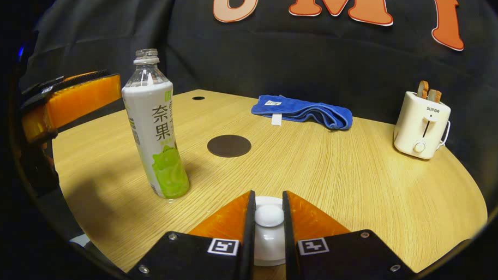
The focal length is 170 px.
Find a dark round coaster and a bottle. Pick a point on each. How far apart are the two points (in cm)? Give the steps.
Dark round coaster: at (227, 146), depth: about 35.0 cm
Bottle: at (147, 90), depth: about 13.3 cm
Difference across the image: about 10.2 cm
Depth difference = 35.0 - 13.3 = 21.7 cm
Total distance = sqrt(difference across the image^2 + depth difference^2) = sqrt(10.2^2 + 21.7^2) = 24.0 cm
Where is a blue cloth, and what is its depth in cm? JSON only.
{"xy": [298, 111], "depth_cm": 51.6}
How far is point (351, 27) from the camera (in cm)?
43.2
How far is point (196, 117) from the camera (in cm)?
50.6
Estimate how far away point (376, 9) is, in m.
0.355
